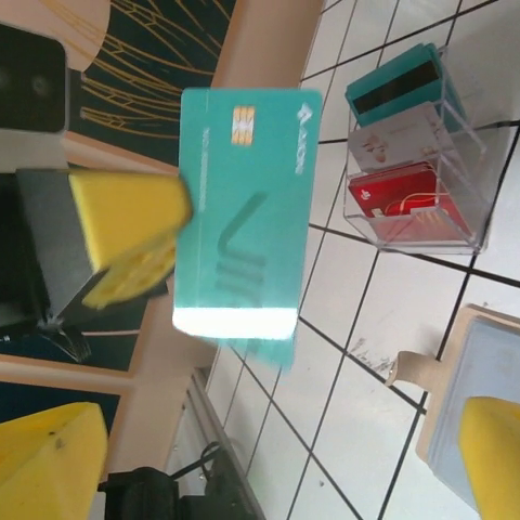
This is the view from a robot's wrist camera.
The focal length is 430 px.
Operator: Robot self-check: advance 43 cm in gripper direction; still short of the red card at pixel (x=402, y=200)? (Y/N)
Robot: N
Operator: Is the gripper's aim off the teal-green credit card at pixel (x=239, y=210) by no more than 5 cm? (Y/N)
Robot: Y
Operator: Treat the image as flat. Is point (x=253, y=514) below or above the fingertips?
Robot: Point (x=253, y=514) appears below the fingertips in the image.
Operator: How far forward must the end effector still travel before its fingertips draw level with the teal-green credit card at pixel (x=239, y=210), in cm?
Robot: That'd be 6.5 cm.
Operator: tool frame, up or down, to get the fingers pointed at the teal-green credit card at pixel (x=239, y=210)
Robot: Shift up.
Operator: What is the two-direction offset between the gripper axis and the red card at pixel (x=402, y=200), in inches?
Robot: It's 3.5 in to the right and 0.9 in down.
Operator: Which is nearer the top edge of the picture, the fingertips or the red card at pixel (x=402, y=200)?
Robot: The red card at pixel (x=402, y=200) is nearer the top of the picture than the fingertips.
